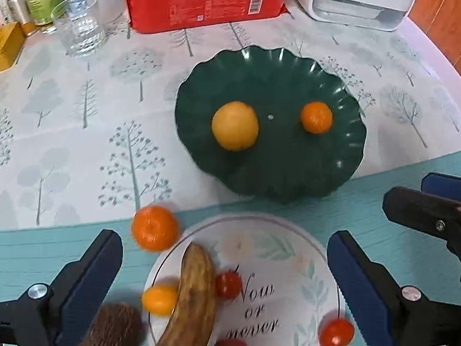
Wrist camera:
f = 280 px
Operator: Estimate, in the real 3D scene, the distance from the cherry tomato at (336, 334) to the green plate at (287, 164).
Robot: Straight line: 19.6cm.
